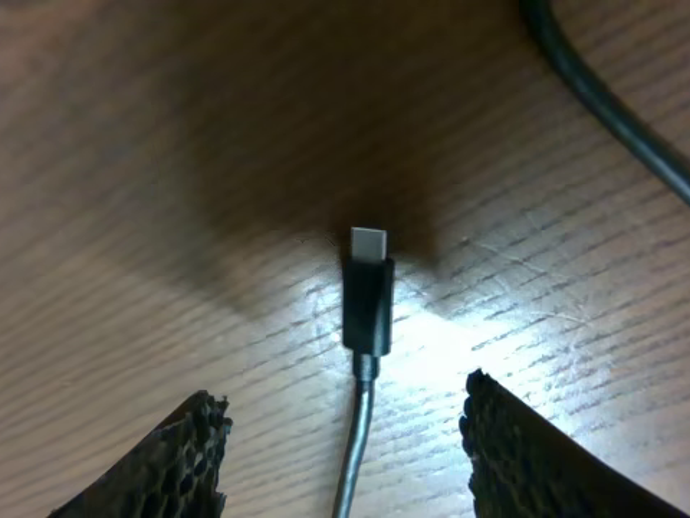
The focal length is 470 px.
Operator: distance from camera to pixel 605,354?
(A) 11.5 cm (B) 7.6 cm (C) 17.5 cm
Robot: A
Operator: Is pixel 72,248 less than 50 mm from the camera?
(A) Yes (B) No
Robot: B
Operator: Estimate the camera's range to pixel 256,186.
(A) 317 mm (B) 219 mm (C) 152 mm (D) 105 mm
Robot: D
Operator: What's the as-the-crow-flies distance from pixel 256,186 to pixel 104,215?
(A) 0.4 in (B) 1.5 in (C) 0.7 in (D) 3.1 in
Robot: B
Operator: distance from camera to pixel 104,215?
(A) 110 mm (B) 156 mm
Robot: A
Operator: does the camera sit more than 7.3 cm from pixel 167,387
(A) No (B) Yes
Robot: B
